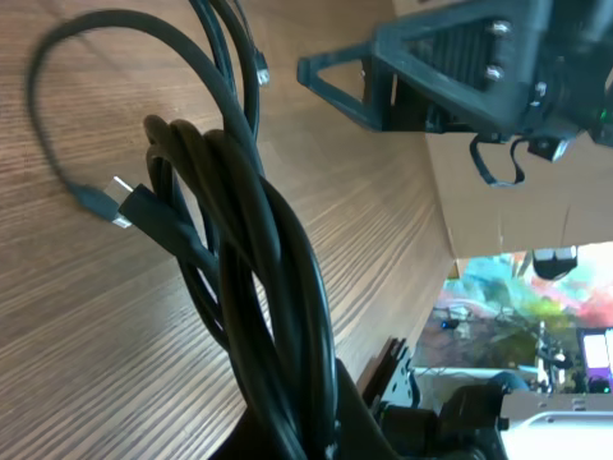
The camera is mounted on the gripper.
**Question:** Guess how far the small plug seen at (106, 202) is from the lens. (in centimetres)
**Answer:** 26.3 cm

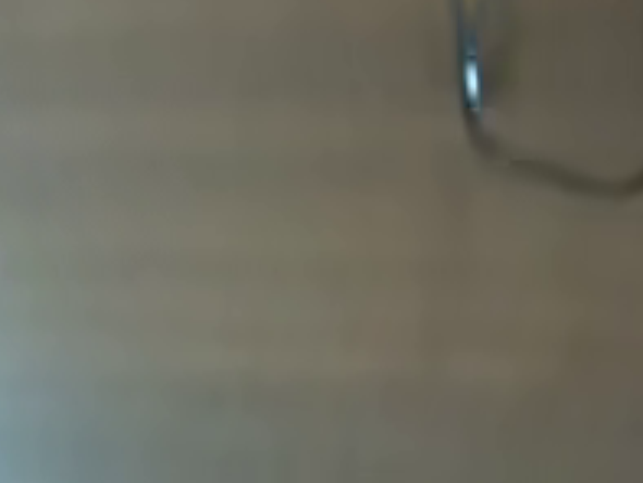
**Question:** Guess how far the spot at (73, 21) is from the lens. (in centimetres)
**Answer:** 59.5 cm

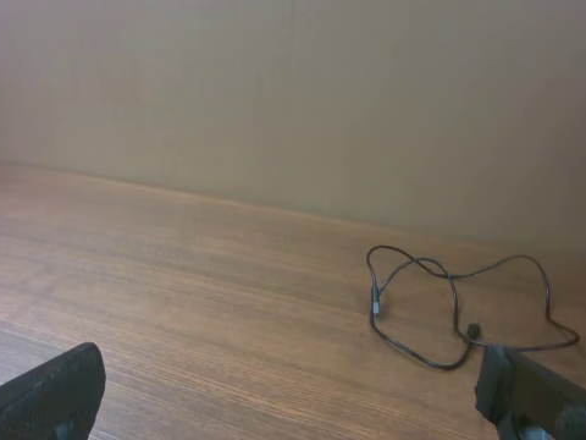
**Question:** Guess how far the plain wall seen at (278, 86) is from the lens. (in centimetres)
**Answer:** 60.8 cm

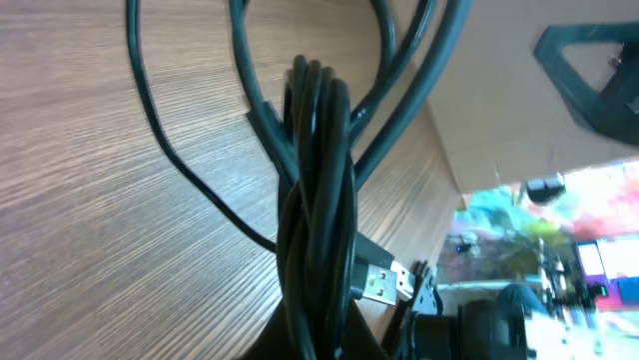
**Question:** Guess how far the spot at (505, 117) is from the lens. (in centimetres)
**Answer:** 78.2 cm

